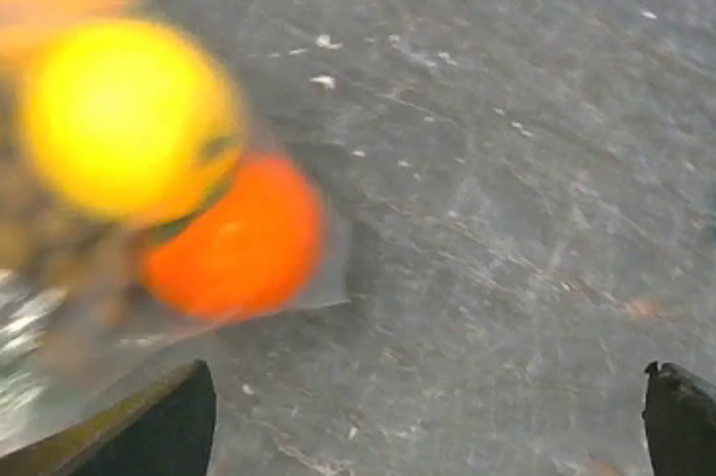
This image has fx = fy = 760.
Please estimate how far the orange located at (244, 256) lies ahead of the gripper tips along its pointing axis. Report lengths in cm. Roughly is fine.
13
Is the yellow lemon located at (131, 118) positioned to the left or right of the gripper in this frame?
left
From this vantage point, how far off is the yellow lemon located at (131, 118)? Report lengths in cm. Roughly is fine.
27
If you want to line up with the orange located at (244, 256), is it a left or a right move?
left
